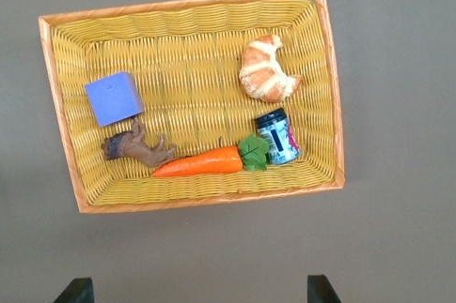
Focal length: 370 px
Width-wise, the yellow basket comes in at 397 mm.
